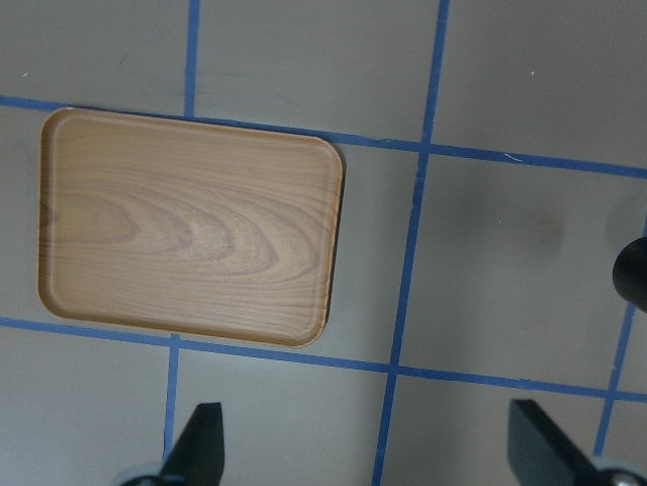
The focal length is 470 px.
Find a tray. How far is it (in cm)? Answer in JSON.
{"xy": [183, 227], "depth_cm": 49.9}
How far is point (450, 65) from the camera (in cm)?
47.0
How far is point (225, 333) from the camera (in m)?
0.52
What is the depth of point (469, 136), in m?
0.48
